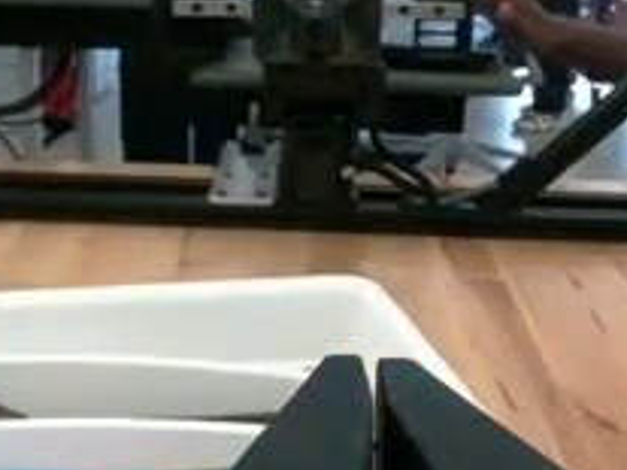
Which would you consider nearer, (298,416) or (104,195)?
(298,416)

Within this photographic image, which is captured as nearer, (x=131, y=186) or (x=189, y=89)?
(x=131, y=186)

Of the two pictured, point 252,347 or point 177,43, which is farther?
point 177,43

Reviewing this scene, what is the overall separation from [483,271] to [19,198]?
0.373 m

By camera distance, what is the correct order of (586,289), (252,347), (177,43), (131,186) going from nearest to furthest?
(252,347)
(177,43)
(586,289)
(131,186)

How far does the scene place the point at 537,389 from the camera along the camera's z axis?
0.528 m

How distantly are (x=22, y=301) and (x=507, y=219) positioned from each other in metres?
0.420

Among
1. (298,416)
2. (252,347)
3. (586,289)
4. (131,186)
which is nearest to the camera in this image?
(298,416)

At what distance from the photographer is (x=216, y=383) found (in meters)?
0.461

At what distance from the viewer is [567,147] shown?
2.514 ft

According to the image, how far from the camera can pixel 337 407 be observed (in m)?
0.091

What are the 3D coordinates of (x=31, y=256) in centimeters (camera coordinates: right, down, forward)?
(-20.0, 1.5, 69.0)

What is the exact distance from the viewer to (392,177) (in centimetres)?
79.4

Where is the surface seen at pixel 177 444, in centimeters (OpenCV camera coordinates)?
(-5.7, 8.7, 40.8)

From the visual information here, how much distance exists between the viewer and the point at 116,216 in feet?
2.547

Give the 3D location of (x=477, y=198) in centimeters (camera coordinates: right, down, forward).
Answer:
(12.8, -2.9, 78.1)

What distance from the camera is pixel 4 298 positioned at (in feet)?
1.587

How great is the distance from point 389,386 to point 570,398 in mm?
449

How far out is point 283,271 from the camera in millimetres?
682

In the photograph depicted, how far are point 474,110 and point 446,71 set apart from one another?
0.061 m

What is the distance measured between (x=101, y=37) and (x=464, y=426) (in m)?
1.066

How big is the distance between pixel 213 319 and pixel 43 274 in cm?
20.3

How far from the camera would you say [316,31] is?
52.2cm
